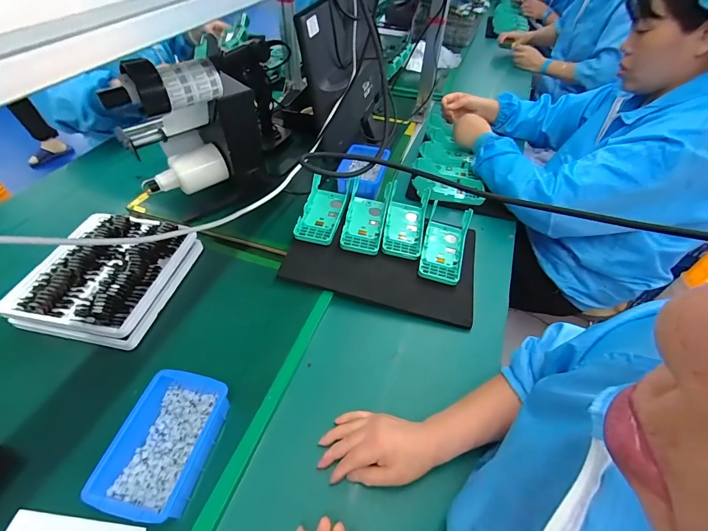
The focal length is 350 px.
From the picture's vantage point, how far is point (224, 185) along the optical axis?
2.403 ft

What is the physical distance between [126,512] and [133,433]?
0.082 metres

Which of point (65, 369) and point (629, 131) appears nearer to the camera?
point (65, 369)

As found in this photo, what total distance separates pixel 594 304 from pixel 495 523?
0.788 m

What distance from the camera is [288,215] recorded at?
745 millimetres

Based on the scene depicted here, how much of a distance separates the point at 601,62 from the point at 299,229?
140.8cm

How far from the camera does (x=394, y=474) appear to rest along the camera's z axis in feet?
1.309

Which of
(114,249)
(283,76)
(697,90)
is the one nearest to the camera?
(114,249)

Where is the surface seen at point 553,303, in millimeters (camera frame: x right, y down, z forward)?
(563, 107, 973)

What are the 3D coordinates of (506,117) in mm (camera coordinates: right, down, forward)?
(435, -421, 982)

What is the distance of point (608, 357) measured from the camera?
0.888 ft

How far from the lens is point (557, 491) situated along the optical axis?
0.813 feet

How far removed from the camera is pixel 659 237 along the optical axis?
0.732 metres

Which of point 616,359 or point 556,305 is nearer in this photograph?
point 616,359

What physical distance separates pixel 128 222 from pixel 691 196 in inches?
41.59

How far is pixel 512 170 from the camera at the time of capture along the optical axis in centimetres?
75.1

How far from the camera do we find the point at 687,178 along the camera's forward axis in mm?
639

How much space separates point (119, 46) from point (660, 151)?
806 mm

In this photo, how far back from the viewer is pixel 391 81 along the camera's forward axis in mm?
1190

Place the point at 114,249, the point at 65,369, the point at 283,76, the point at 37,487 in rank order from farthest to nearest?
1. the point at 283,76
2. the point at 114,249
3. the point at 65,369
4. the point at 37,487

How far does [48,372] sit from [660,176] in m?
1.066

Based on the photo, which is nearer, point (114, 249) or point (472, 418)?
point (472, 418)

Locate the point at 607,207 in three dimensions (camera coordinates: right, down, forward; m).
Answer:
(0.522, -0.119, 0.710)
